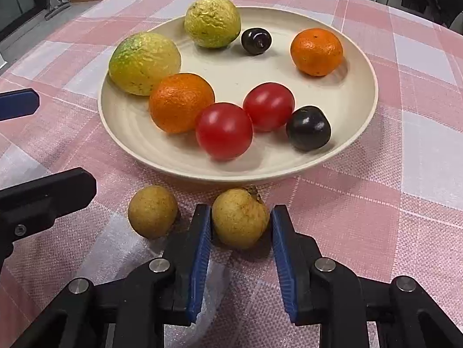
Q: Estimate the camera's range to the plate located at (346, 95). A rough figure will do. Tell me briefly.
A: 18 centimeters, roughly.
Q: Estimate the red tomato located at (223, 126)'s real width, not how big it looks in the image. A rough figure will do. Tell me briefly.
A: Probably around 3 centimeters.
